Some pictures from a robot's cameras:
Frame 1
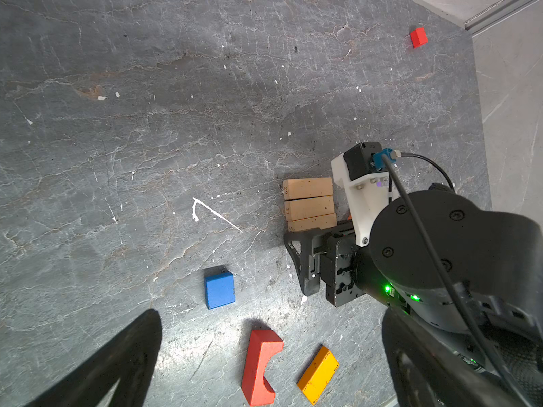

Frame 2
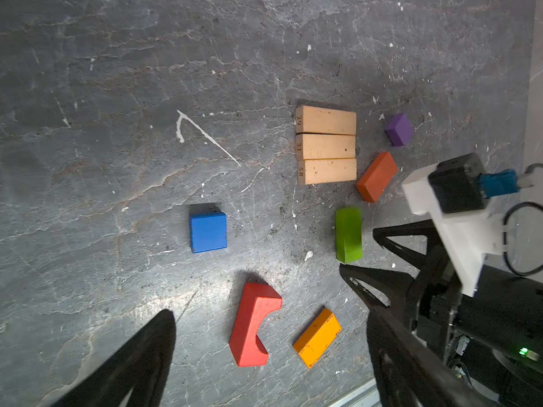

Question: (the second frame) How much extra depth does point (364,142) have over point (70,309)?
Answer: That's about 11.7 centimeters.

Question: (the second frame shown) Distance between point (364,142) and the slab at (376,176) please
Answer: 4.4 centimeters or so.

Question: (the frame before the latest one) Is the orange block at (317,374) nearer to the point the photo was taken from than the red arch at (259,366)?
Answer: no

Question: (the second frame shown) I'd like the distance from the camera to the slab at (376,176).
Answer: Looks like 28.8 centimeters.

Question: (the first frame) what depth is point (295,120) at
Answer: Around 32.4 centimeters.

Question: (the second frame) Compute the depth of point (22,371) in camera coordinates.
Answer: Roughly 16.8 centimeters.

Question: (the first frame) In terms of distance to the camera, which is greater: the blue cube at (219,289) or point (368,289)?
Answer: The blue cube at (219,289) is the farther one.

